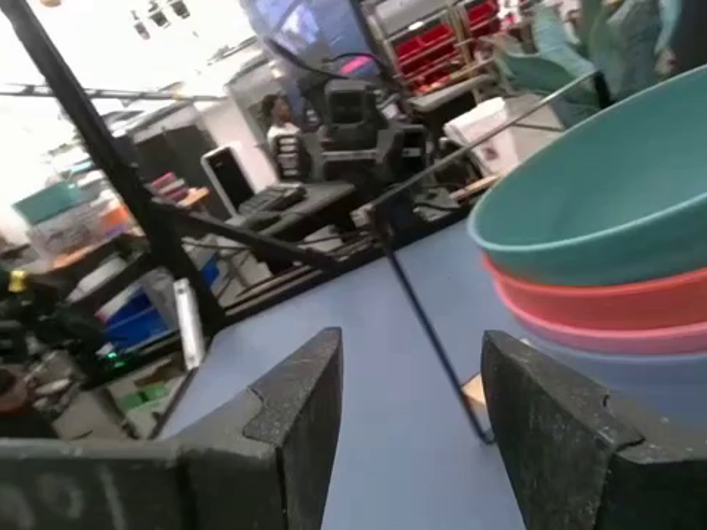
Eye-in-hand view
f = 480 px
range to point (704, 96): 231 mm
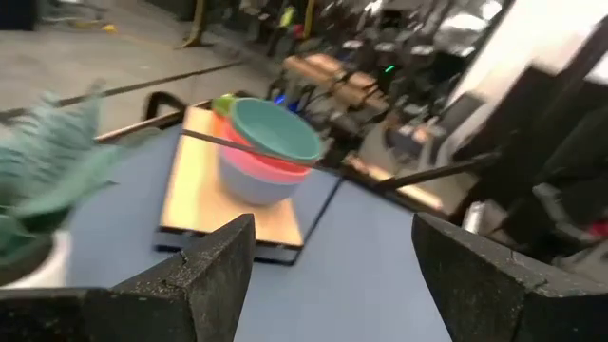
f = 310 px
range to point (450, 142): 2397 mm
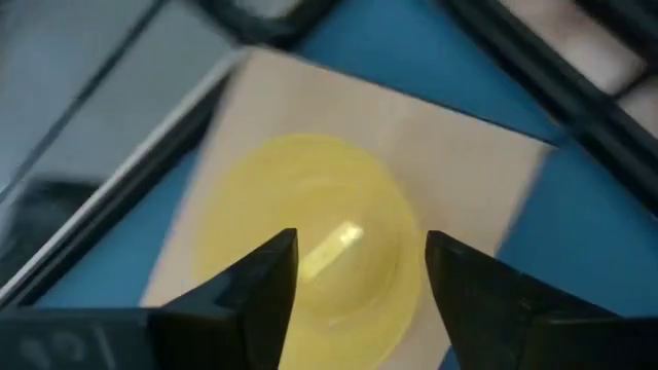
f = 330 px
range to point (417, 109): 195 mm
